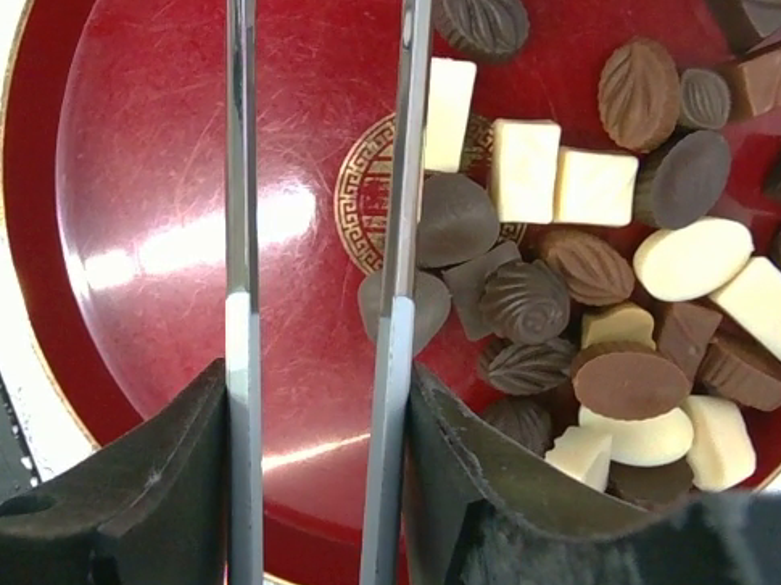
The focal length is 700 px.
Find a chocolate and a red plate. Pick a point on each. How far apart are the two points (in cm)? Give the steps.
Chocolate: pixel (640, 81), depth ≈ 21.9 cm
Red plate: pixel (118, 70), depth ≈ 25.1 cm
Gap in the image plane ≈ 17.5 cm
Depth gap = 25.1 - 21.9 = 3.2 cm
Straight-line distance = √(gap in the image plane² + depth gap²) = √(17.5² + 3.2²) = 17.8 cm
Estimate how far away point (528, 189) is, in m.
0.23
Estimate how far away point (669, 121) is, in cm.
22.4
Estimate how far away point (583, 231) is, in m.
0.25
